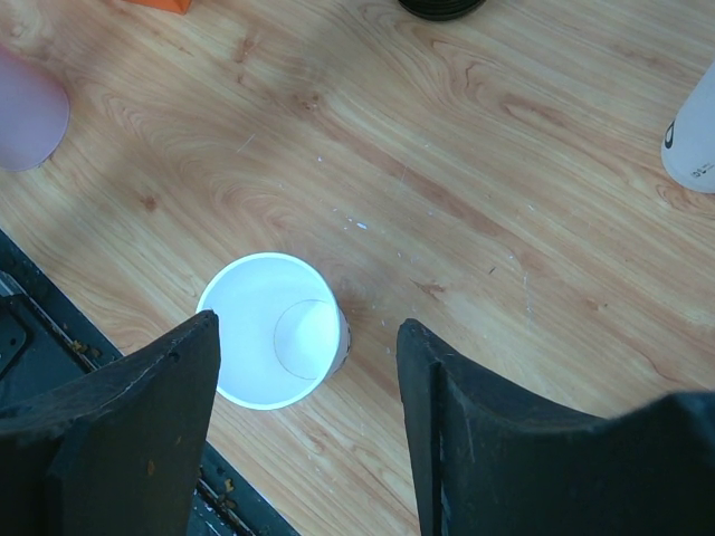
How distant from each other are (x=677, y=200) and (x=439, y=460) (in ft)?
1.139

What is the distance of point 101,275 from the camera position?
0.421 meters

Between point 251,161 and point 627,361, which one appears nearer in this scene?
point 627,361

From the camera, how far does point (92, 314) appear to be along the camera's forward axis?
0.415 meters

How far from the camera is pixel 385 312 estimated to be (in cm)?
37.1

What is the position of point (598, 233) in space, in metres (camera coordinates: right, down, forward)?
(0.173, -0.025, 0.356)

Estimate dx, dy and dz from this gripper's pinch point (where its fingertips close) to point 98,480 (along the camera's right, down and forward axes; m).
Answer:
(-0.023, 0.015, -0.079)

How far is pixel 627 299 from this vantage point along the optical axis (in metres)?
0.345

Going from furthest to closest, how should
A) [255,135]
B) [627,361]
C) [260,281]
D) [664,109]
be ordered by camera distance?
[255,135]
[664,109]
[627,361]
[260,281]

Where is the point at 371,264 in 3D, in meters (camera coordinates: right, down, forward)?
(0.010, -0.003, 0.380)

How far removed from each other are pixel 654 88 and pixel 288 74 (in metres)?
0.292

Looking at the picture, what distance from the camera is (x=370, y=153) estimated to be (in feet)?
1.309

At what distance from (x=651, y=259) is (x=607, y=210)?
0.045 m

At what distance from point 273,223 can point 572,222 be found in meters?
0.232

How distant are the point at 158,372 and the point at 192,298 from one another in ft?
1.060

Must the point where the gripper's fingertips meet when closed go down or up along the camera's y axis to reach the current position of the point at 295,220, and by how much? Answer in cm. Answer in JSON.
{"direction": "up", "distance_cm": 5.7}

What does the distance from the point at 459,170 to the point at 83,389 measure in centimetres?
34.1

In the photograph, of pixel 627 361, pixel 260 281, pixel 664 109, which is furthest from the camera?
pixel 664 109

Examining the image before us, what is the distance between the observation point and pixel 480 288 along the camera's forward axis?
0.363 m

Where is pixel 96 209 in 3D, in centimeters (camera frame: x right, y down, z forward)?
(-24.7, -5.6, 43.5)

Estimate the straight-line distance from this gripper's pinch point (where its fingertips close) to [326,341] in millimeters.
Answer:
224

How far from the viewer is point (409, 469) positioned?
0.346 m

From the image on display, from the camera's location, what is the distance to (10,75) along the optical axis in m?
0.399

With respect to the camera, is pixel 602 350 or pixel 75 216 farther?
pixel 75 216

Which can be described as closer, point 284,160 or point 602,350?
point 602,350

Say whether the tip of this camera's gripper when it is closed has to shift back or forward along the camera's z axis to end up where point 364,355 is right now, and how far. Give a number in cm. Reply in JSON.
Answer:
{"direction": "forward", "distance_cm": 21.9}

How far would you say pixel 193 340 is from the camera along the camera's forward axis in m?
0.118
